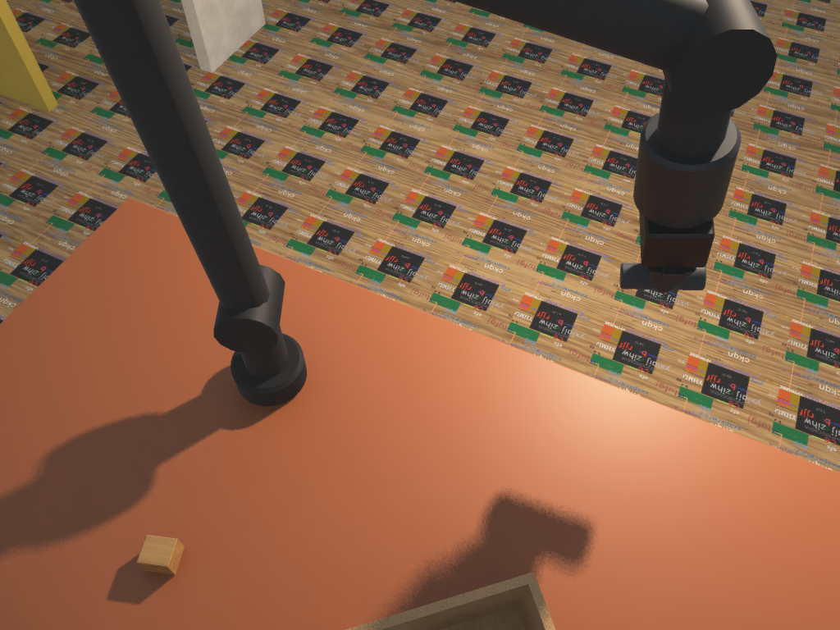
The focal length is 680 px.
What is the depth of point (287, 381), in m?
0.686
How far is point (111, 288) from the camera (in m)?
0.794
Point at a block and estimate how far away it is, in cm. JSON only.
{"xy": [160, 554], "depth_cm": 59.4}
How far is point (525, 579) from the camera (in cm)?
53.7
